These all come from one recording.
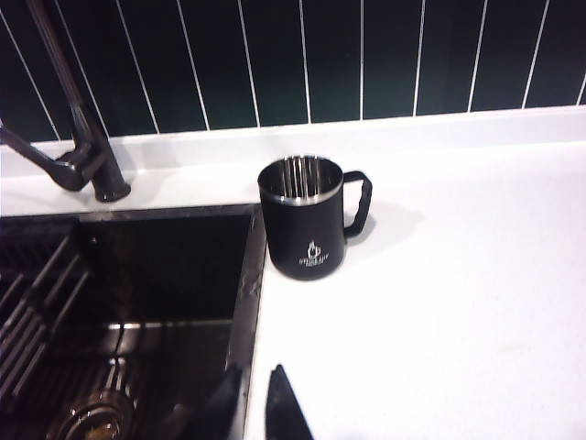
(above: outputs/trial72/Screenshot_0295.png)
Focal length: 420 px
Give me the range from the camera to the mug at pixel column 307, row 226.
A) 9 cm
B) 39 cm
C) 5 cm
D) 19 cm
B
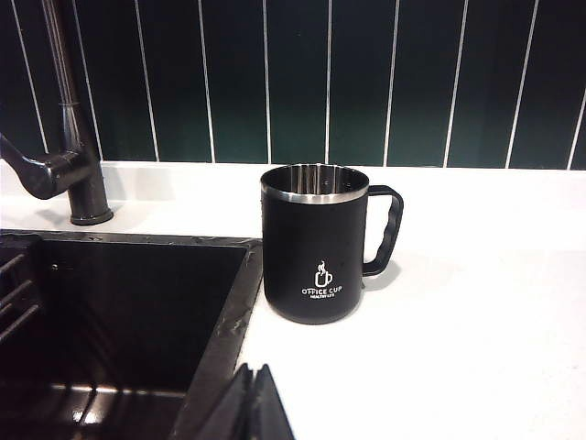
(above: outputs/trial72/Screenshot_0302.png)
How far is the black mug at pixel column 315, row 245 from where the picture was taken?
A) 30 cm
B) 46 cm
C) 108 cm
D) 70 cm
A
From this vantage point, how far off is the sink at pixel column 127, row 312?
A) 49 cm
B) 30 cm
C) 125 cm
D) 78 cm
A
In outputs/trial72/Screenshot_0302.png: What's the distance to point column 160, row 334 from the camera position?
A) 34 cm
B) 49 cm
B
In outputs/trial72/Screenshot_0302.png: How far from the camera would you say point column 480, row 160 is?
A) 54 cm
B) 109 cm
A
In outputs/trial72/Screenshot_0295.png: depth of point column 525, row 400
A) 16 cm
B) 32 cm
B
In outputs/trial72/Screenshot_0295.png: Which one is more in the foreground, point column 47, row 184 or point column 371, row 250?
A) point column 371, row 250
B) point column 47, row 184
A
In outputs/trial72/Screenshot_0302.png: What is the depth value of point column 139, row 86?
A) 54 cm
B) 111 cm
A
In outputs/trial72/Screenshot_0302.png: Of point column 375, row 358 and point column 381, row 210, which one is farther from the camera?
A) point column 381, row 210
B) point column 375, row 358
A
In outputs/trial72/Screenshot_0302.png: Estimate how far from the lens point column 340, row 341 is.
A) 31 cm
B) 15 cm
A
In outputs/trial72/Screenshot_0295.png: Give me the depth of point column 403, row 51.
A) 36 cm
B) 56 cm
B
